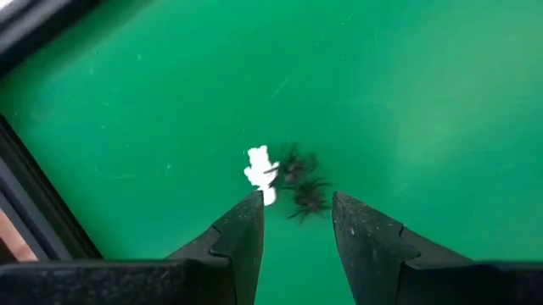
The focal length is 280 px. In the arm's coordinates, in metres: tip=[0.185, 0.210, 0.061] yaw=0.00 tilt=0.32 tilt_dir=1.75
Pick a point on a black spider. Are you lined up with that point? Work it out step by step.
Black spider: at (310, 200)
Going straight down, the gripper lands at: (296, 181)
Error right in the image ≈ 0.008 m
Error up in the image ≈ -0.013 m
Image right, in the arm's axes = (cos(yaw), sin(yaw)) = (cos(0.00), sin(0.00)) = (1.000, 0.000)
Image up, in the arm's axes = (-sin(yaw), cos(yaw)) = (0.000, 1.000)
Move = error right · image right + error up · image up = 0.008 · (1.000, 0.000) + (-0.013) · (0.000, 1.000) = (0.008, -0.013) m
Goal = tip + move = (0.185, 0.210) + (0.008, -0.013) = (0.193, 0.197) m
Length of the move = √(0.008² + (-0.013)²) = 0.015 m
Lined up (within 0.02 m)? 0.015 < 0.02, so yes
